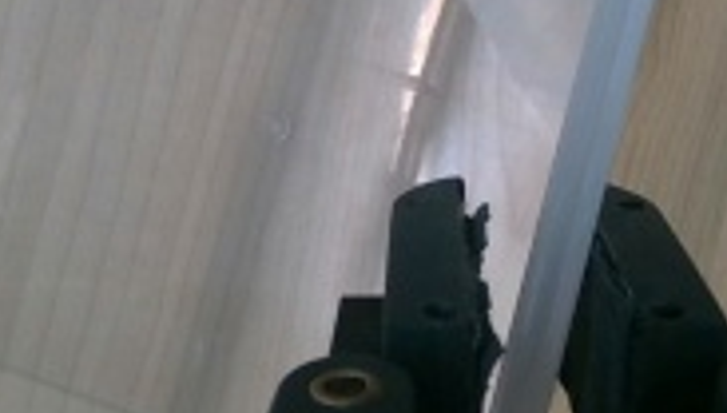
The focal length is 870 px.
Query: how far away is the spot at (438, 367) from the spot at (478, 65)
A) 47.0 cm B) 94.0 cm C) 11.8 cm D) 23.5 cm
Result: C
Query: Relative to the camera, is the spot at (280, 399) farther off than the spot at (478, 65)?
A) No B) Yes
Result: A
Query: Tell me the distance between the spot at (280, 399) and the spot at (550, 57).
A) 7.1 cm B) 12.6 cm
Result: B
